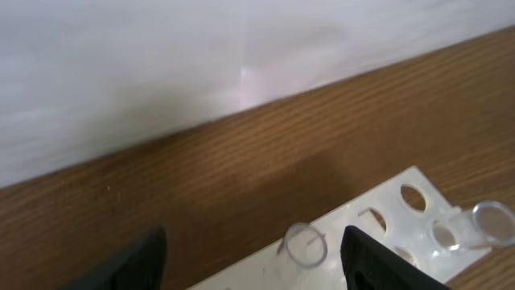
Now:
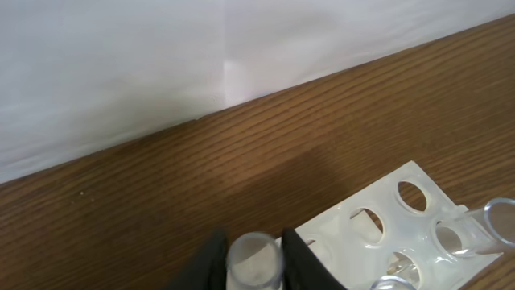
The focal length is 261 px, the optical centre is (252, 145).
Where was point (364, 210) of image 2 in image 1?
[369, 210]
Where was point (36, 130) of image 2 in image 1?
[70, 129]
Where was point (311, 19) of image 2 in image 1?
[323, 31]
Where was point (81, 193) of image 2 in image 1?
[108, 188]
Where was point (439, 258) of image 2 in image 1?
[435, 254]
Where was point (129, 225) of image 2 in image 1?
[152, 218]
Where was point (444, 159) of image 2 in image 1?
[445, 164]
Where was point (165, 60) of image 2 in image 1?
[189, 68]
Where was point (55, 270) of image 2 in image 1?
[87, 256]
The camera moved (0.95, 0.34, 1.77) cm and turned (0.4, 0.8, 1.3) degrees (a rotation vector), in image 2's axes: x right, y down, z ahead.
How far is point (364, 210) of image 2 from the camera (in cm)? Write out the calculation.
In image 1: (369, 210)
Lens distortion: small
Without the rotation = (369, 210) rotated by (-0.4, -0.8, -1.3) degrees = (366, 209)
Shift in x = 366 − 364 = 2 px, too small to triangulate
Depth ≈ 13.1 cm
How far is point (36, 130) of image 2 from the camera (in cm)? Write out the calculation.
In image 1: (70, 129)
Lens distortion: small
Without the rotation = (70, 129) rotated by (-0.4, -0.8, -1.3) degrees = (64, 135)
Shift in x = 64 − 36 = 28 px
Pixels from centre = 64 − 252 = -188 px
Depth = (focal length × move right − pixels from centre × move ahead) ÷ shift = (261 × 0.95 − (-188) × 1.77) ÷ 28 = (247.95 − (-332.76)) ÷ 28 = 580.71 ÷ 28 = 20.7 cm
